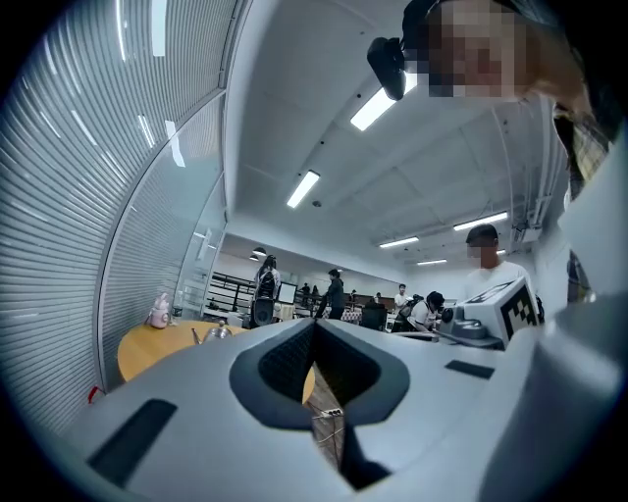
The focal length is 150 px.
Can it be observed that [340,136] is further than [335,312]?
No

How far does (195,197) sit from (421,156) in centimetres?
350.6

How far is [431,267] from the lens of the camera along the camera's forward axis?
5.31 meters

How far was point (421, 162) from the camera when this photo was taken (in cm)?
225.0

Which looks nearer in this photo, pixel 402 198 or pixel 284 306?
pixel 284 306

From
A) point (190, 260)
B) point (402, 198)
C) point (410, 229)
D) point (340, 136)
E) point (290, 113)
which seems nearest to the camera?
point (190, 260)

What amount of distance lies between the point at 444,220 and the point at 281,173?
15.876ft

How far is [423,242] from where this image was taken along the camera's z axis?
487.2cm

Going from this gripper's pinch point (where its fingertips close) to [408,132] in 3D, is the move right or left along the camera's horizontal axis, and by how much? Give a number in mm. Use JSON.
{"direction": "right", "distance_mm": 1541}

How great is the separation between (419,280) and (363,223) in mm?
3630

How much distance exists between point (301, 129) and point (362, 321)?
4.39m

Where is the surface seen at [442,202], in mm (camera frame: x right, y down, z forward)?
(3290, -1207, 3025)

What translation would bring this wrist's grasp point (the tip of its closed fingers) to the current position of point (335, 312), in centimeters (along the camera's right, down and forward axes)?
(42.2, 126.3, 280.8)

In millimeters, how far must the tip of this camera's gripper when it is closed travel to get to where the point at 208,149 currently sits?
1589

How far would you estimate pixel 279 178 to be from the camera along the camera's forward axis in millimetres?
3319

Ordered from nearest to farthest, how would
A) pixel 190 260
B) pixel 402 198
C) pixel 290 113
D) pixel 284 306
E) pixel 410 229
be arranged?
pixel 190 260 → pixel 290 113 → pixel 284 306 → pixel 402 198 → pixel 410 229

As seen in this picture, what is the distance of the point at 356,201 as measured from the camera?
387.6cm

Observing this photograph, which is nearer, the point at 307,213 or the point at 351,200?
the point at 351,200

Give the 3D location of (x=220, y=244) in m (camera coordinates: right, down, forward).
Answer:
(-2.237, -0.107, 3.176)

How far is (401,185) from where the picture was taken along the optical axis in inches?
117.24

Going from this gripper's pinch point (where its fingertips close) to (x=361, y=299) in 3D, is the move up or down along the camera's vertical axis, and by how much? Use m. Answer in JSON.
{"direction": "down", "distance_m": 1.897}

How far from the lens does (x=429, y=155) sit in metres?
2.05

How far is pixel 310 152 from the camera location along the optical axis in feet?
8.70

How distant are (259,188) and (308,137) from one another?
215.1 cm

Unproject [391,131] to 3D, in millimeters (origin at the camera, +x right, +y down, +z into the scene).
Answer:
(1261, -1936, 1895)

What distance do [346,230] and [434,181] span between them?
10.463 ft

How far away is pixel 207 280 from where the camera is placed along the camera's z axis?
2828 mm
